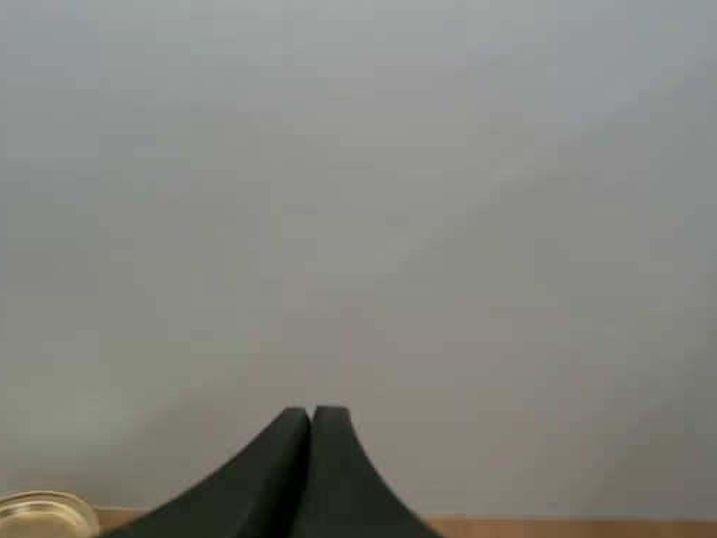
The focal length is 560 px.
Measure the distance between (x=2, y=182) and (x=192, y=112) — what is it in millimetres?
165

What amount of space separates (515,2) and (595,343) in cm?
30.2

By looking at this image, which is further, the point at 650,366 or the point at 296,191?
the point at 650,366

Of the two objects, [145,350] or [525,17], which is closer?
[525,17]

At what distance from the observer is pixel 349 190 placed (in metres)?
0.436

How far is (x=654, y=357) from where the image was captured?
507 millimetres

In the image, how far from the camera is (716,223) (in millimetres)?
446

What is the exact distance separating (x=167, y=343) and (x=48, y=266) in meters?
0.117

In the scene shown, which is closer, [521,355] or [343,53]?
[343,53]

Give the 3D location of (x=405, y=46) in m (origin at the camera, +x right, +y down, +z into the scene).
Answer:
(0.033, -0.155, 0.387)

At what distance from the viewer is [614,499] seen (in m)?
0.603

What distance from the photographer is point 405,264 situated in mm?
466

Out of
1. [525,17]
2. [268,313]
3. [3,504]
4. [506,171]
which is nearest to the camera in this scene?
[525,17]

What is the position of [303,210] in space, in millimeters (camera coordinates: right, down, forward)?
(-43, -46, 443)

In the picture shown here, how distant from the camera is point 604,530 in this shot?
0.604m

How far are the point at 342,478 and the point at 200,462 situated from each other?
1.827 ft

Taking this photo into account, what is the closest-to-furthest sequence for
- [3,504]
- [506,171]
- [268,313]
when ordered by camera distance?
[506,171], [268,313], [3,504]

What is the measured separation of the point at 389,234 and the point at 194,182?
0.517ft

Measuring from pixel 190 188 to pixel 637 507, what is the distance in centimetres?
58.2

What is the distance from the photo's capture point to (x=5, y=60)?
0.393 meters

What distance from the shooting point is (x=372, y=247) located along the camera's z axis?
0.458 metres

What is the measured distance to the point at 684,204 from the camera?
43.9 cm

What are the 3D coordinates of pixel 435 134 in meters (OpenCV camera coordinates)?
(0.058, -0.101, 0.416)
